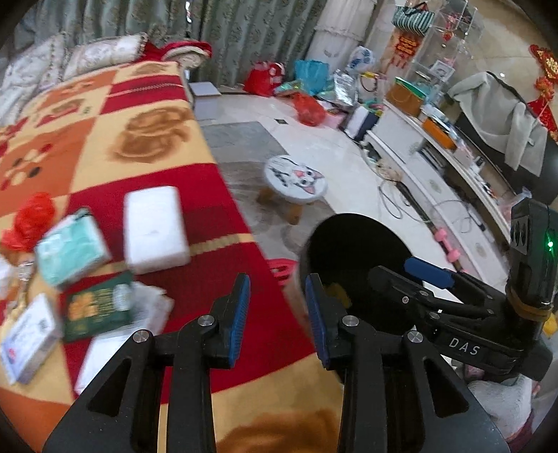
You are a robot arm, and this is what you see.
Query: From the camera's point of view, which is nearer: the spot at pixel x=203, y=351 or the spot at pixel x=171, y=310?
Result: That would be the spot at pixel x=203, y=351.
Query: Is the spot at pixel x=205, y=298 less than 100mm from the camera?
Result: No.
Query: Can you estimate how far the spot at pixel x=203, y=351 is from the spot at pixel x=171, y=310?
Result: Close to 128mm.
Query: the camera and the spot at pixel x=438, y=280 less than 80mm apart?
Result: No.
